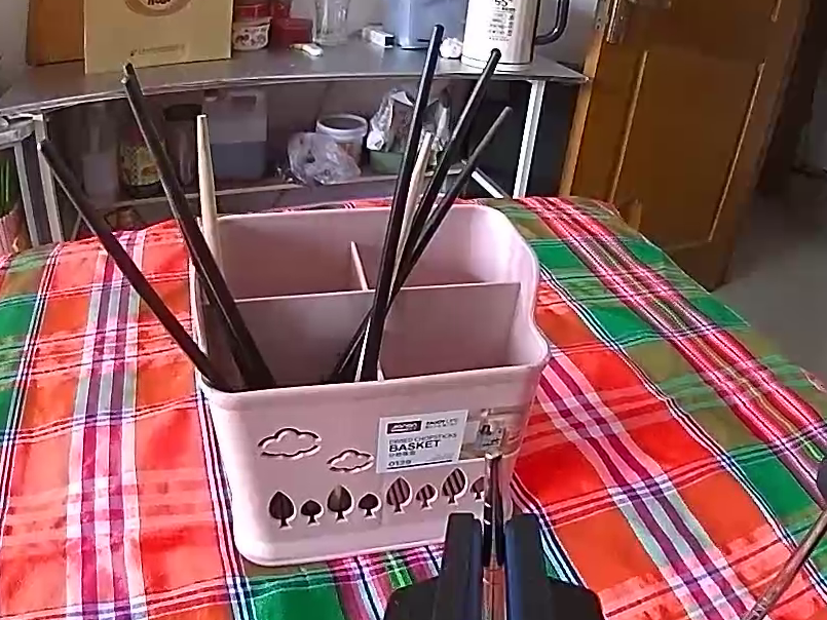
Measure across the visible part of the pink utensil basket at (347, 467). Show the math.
Real size ≈ 13.8 cm
Edges: (202, 394), (541, 369)
Apparent size = √((541 - 202)² + (394 - 369)²) = 340 px
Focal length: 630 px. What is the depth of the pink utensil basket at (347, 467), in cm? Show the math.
Distance = focal length × real size / apparent size = 630 × 13.8 / 340 = 25.6 cm
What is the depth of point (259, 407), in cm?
23.1
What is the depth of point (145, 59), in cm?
99.5
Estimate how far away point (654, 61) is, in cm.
134.5
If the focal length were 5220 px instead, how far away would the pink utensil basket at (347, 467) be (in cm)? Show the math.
Distance = focal length × real size / apparent size = 5220 × 13.8 / 340 = 211.9 cm
